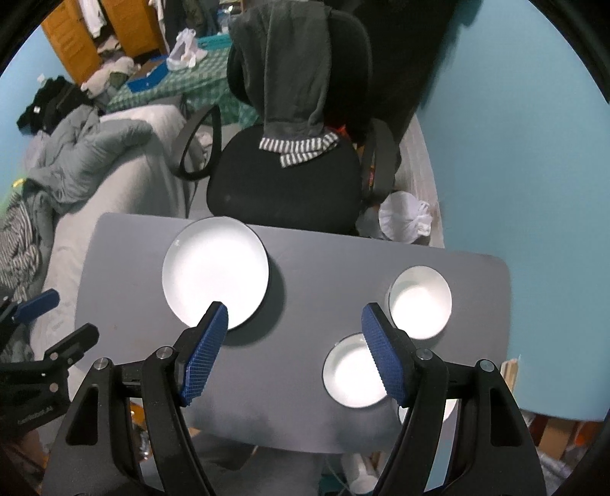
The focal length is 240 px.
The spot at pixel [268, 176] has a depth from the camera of 65.9 cm.
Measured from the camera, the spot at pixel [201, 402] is 29.6 cm away.
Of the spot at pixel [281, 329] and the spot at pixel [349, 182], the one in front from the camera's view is the spot at pixel [281, 329].
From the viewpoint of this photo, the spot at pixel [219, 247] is 35.2 cm away.
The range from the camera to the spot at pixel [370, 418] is 28.6 cm.
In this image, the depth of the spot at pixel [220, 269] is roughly 34.8 cm.
